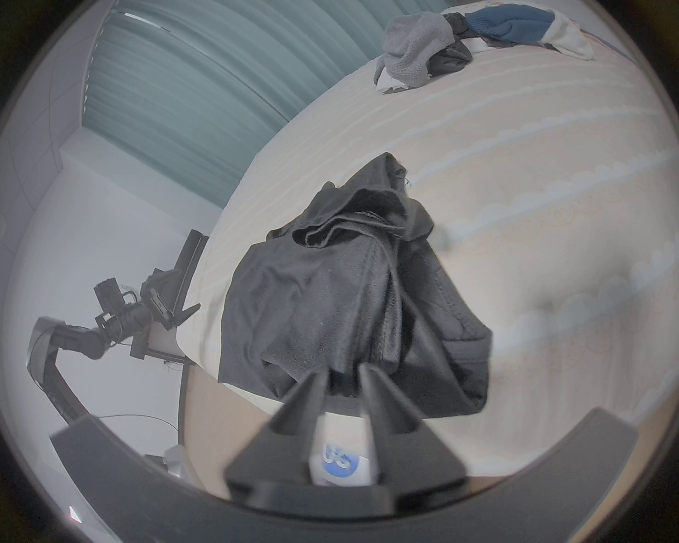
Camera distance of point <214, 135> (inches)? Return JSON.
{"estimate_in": 49.7}

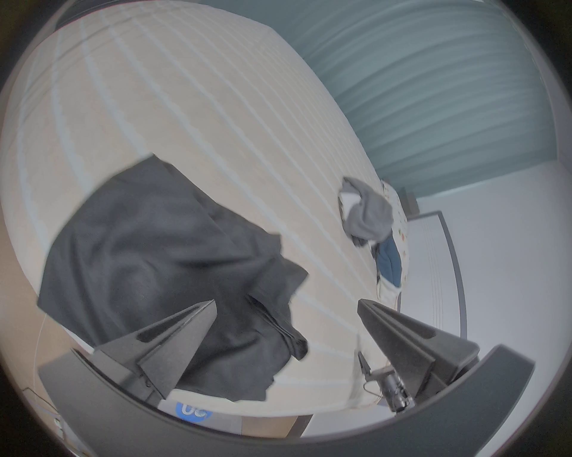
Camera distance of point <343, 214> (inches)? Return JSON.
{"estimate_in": 16.7}

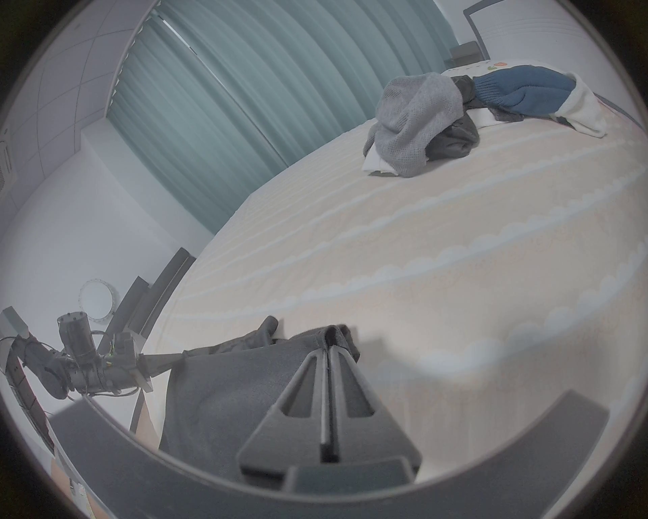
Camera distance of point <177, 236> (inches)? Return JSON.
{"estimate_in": 73.1}

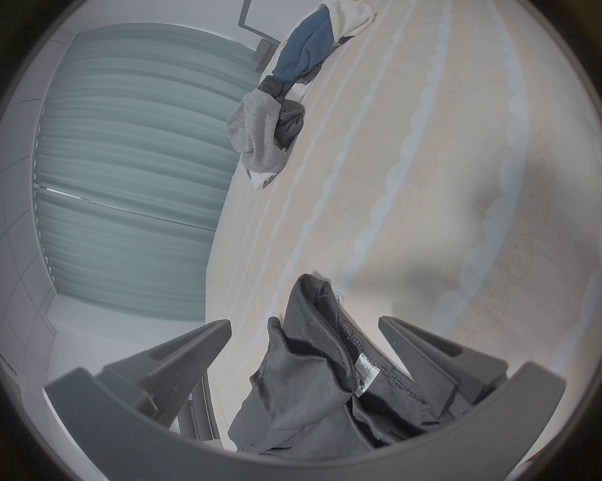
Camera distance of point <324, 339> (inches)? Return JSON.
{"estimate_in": 4.8}

